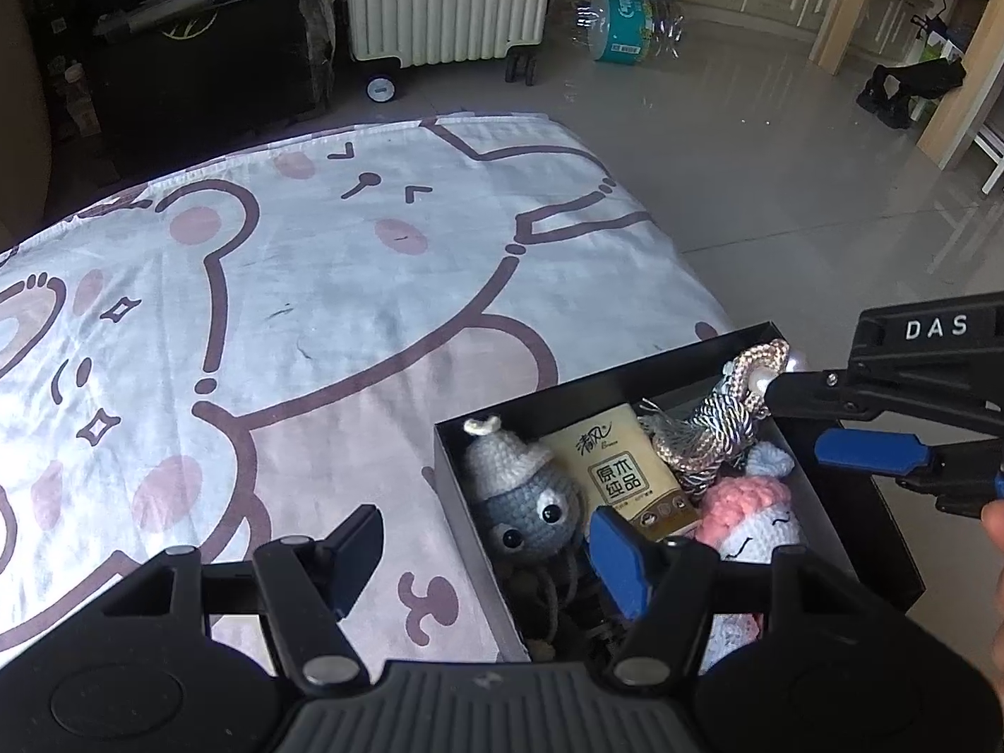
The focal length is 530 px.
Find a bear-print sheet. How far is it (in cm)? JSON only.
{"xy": [231, 354], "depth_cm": 30.3}
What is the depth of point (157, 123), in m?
0.591
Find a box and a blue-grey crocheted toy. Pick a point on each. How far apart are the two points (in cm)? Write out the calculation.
Box: at (846, 520), depth ≈ 23.4 cm
Blue-grey crocheted toy: at (524, 501), depth ≈ 20.6 cm
Difference across the image ≈ 18.4 cm
Depth difference = 23.4 − 20.6 = 2.8 cm
Total distance = √(difference across the image² + depth difference²) = √(18.4² + 2.8²) = 18.6 cm
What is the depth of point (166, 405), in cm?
28.0
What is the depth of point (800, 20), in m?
1.361
